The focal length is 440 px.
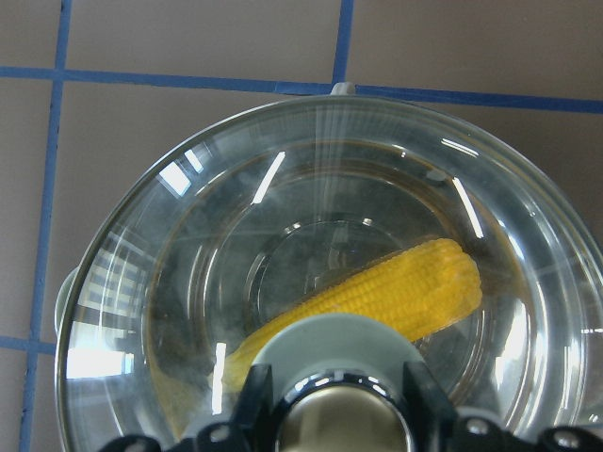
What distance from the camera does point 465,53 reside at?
13.28 inches

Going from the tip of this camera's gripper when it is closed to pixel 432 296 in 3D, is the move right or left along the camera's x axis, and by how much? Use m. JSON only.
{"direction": "right", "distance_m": 0.060}

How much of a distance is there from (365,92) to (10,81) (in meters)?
0.31

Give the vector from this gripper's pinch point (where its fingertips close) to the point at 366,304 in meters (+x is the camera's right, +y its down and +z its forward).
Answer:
(0.023, -0.013, 0.092)

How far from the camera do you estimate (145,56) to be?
1.207 ft

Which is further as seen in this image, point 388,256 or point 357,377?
point 388,256

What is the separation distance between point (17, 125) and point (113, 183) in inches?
4.12

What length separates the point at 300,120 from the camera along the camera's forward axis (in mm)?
224

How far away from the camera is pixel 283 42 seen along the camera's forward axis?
13.94 inches

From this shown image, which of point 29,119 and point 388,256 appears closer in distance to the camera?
point 388,256

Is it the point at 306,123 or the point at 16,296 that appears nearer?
the point at 306,123

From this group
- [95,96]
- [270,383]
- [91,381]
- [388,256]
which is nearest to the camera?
[270,383]

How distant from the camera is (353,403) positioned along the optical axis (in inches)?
5.03

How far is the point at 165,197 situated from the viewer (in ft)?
0.73

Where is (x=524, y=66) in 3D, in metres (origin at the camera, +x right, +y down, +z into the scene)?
(0.166, -0.120, 0.332)

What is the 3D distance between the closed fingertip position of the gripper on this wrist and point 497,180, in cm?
12.5

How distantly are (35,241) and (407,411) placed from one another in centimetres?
36.6

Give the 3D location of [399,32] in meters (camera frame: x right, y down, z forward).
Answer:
(0.073, -0.151, 0.343)

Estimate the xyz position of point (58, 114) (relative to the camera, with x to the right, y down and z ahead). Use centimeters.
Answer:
(-21.6, -9.4, 37.7)

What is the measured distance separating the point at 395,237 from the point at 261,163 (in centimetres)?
10.4

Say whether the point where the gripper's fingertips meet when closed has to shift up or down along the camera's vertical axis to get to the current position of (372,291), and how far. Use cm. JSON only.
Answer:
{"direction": "up", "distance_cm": 2.0}

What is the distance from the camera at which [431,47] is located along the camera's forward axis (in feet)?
1.12

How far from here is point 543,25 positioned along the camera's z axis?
1.086ft

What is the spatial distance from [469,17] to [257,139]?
22.0 cm

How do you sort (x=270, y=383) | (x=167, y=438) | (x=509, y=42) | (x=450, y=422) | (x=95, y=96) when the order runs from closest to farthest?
(x=450, y=422) < (x=270, y=383) < (x=167, y=438) < (x=509, y=42) < (x=95, y=96)

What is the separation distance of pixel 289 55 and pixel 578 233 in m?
0.25

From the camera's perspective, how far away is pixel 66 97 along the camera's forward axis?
37.6 cm
